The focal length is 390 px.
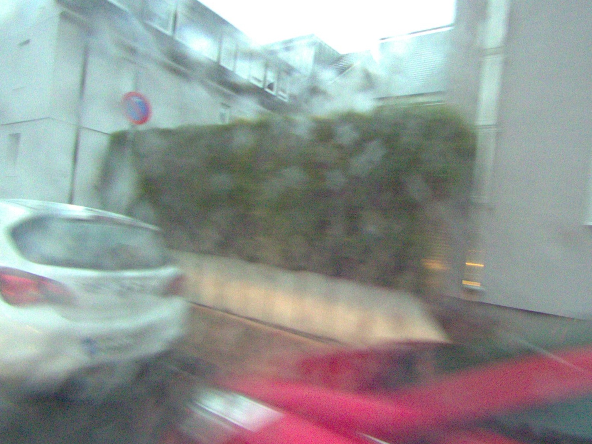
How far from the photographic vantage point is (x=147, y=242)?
3962mm

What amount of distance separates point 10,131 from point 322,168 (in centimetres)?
1237

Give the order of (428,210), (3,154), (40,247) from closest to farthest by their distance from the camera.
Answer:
(40,247) → (428,210) → (3,154)

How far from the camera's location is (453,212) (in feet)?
16.2

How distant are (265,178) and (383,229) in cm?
185

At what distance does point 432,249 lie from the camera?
4.15 metres

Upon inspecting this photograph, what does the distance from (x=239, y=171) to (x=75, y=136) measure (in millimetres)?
8498

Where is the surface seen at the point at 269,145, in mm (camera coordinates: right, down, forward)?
(-352, -995, 5307)

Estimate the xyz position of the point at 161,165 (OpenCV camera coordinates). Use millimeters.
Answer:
(-2244, -899, 6725)

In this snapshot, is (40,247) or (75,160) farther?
(75,160)

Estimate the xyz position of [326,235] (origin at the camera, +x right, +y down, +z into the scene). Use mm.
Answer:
(380, 159, 4784)

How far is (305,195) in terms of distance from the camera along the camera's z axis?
4.96 metres

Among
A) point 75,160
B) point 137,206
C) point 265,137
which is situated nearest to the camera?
point 265,137

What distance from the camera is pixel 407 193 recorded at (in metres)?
4.17

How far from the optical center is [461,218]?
16.4 ft

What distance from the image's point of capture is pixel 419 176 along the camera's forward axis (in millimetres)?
4113

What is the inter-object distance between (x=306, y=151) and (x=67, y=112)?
31.2 ft

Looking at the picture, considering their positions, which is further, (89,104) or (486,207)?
(89,104)

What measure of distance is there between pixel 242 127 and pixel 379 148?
85.9 inches

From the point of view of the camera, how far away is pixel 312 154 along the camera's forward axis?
4.88 m

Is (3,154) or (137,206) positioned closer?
(137,206)

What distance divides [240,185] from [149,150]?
2440 mm

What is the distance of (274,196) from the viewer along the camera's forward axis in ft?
17.2
